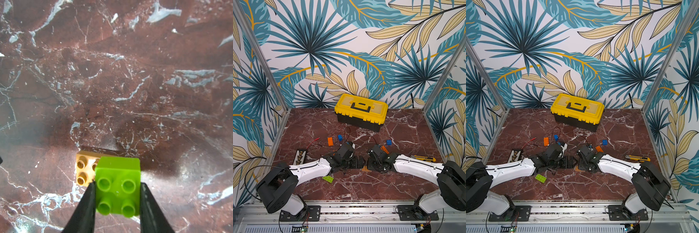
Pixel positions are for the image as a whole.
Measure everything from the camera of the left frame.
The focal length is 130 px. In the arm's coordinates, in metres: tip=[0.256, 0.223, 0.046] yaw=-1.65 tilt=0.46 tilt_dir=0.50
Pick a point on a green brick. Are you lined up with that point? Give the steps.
Green brick: pixel (118, 169)
Going straight down, the gripper lands at: (117, 189)
Gap right in the picture ≈ 0.002 m
Gap up in the picture ≈ 0.016 m
Picture right, in the arm's axes = (cos(yaw), sin(yaw)) = (cos(-1.65), sin(-1.65)) = (-0.079, -0.997)
Picture up, in the arm's axes = (-sin(yaw), cos(yaw)) = (0.997, -0.079)
Move = gap right * picture right + gap up * picture up = 0.002 * (-0.079, -0.997) + 0.016 * (0.997, -0.079) = (0.016, -0.003) m
Target = tip + move = (0.256, 0.223) + (0.016, -0.003) = (0.272, 0.220) m
Length of the move = sqrt(0.016^2 + (-0.003)^2) = 0.016 m
Lined up (within 0.02 m)? 0.016 < 0.02, so yes
